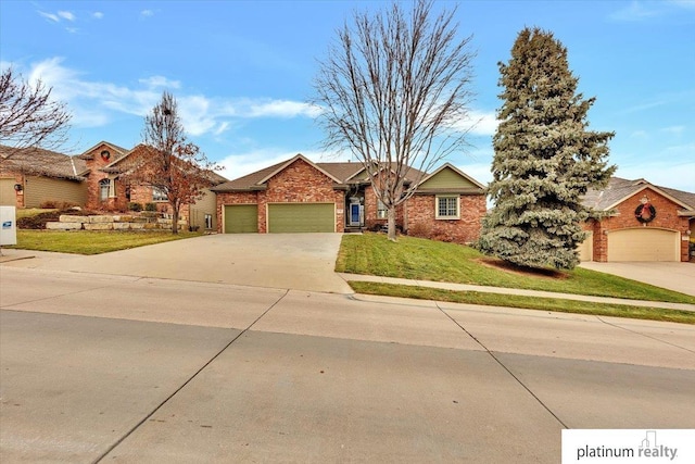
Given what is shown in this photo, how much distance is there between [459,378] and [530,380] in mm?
822

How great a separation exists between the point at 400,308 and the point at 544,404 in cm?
413

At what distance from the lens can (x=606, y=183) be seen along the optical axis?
13.5 m

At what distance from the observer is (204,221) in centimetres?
2781

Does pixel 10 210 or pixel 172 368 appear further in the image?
pixel 10 210

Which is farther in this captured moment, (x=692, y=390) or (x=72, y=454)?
(x=692, y=390)

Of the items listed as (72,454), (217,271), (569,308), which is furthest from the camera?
(217,271)

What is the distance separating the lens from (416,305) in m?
7.77

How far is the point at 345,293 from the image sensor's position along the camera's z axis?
332 inches

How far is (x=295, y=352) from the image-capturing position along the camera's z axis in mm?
4438

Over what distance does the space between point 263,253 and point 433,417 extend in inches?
453

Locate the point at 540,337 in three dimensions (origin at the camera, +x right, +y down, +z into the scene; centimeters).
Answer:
(327, 179, 583)

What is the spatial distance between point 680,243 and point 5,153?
123 ft

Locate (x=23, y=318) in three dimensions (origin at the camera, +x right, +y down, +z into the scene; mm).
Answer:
(-4992, 1338, 5289)

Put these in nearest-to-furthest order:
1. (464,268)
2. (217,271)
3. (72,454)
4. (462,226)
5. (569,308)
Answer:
1. (72,454)
2. (569,308)
3. (217,271)
4. (464,268)
5. (462,226)

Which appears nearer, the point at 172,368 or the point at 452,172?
the point at 172,368

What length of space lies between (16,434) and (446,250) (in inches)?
655

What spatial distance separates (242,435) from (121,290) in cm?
635

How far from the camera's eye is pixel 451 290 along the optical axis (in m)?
9.46

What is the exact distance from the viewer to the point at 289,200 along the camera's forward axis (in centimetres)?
2417

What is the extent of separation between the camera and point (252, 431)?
8.89 ft

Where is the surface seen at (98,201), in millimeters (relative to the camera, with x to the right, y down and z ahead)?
(-19628, -2395, 27047)

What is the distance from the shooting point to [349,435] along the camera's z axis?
271 cm
